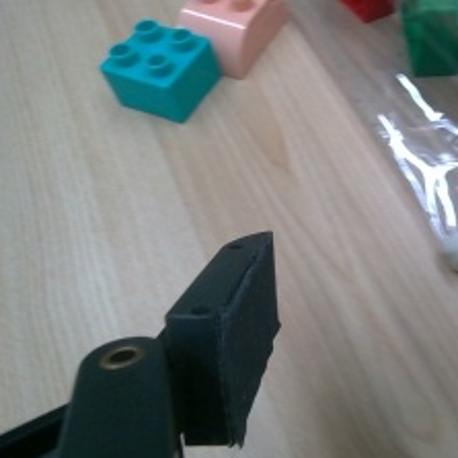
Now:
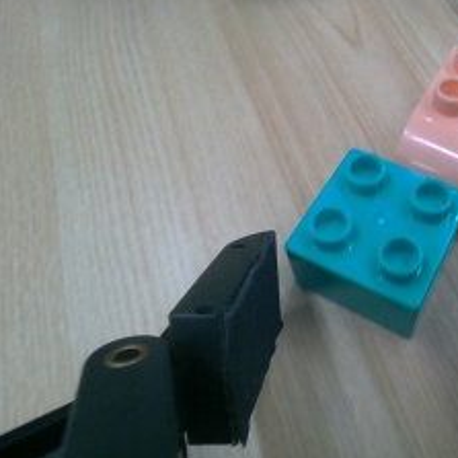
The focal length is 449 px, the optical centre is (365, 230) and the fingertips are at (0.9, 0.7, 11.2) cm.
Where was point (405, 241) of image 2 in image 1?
[162, 56]
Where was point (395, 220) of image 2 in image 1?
[162, 51]
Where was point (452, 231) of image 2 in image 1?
[195, 54]
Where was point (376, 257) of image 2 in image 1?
[145, 64]
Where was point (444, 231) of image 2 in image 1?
[190, 54]
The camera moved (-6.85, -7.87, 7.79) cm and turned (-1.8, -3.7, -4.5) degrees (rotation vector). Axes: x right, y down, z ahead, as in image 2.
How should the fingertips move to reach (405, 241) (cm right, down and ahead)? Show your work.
In image 1: (162, 56)
Lens distortion: small
With the camera's turn undone = (162, 56) rotated by (1.8, 3.7, 4.5) degrees = (208, 30)
Shift in y = 30 - 241 = -211 px
Pixels from centre = 30 - 230 = -200 px
Depth = (focal length · move down - pixels from centre · move ahead) / shift = (449 · (-7.87) - (-200) · 7.79) / (-211) = (-3533.63 - (-1558)) / (-211) = -1975.63 / (-211) = 9.4 cm
Right of the camera = (x - centre x) · depth / focal length = (405 - 365) · 9.4 / 449 = 0.8 cm
Down from the camera = (y - centre y) · depth / focal length = (241 - 230) · 9.4 / 449 = 0.2 cm
From the fingertips = (right, down, depth) - fingertips = (0.8, 0.2, 9.4) - (0.9, 0.7, 11.2) = (-0.1, -0.5, -1.8) cm
Would closing now pinch that exact spot? yes
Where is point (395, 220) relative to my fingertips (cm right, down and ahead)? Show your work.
In image 1: (162, 51)
Lens distortion: small
With the camera's turn undone = (162, 51) rotated by (1.8, 3.7, 4.5) degrees = (208, 25)
Shift in y = 25 - 220 = -195 px
Pixels from centre = 25 - 230 = -205 px
Depth = (focal length · move down - pixels from centre · move ahead) / shift = (449 · (-7.87) - (-205) · 7.79) / (-195) = (-3533.63 - (-1596.95)) / (-195) = -1936.68 / (-195) = 9.9 cm
Right of the camera = (x - centre x) · depth / focal length = (395 - 365) · 9.9 / 449 = 0.7 cm
Down from the camera = (y - centre y) · depth / focal length = (220 - 230) · 9.9 / 449 = -0.2 cm
From the fingertips = (right, down, depth) - fingertips = (0.7, -0.2, 9.9) - (0.9, 0.7, 11.2) = (-0.2, -0.9, -1.3) cm
Would closing now pinch that exact spot? maybe
